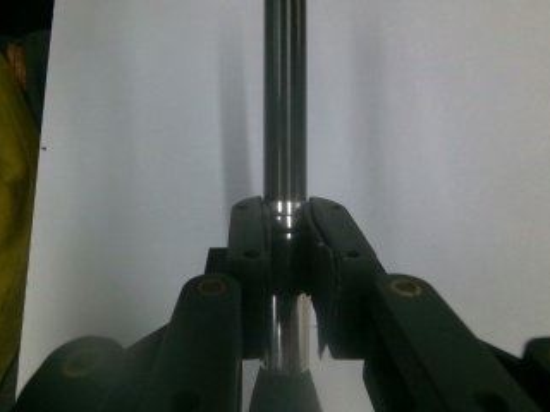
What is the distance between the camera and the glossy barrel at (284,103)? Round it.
Approximately 0.09 metres.

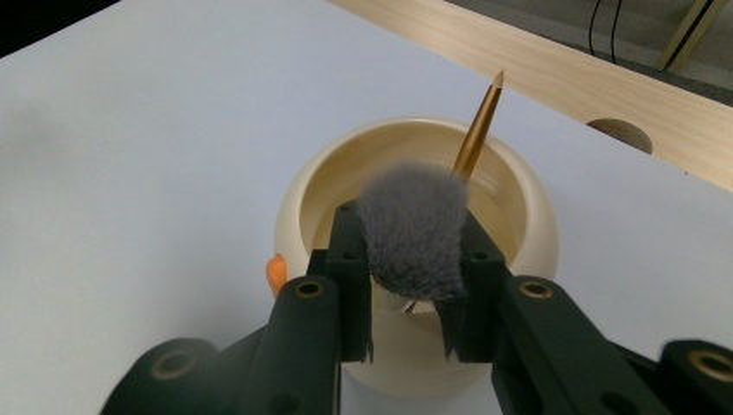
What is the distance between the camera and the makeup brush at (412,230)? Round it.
Approximately 0.08 metres.

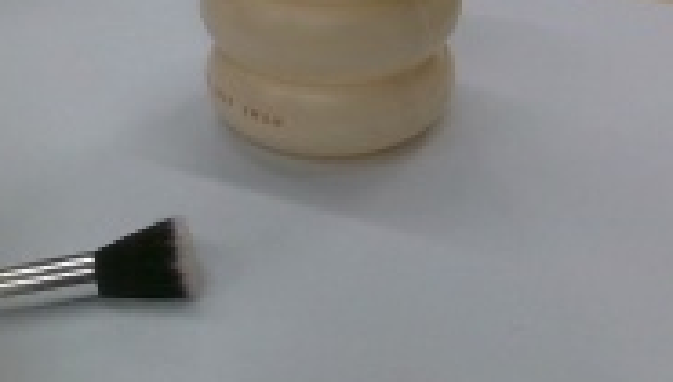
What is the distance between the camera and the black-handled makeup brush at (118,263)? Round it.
Approximately 0.24 metres.

